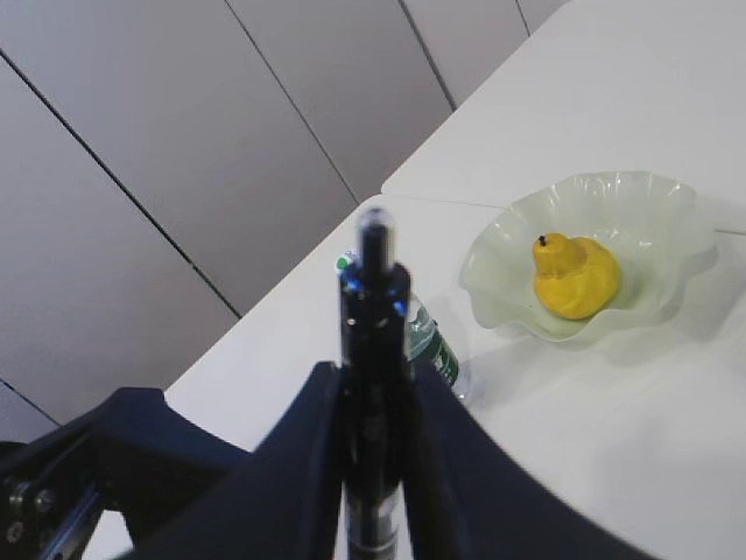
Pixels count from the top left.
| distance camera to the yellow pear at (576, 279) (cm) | 49.4 |
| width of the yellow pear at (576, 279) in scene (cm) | 7.1 |
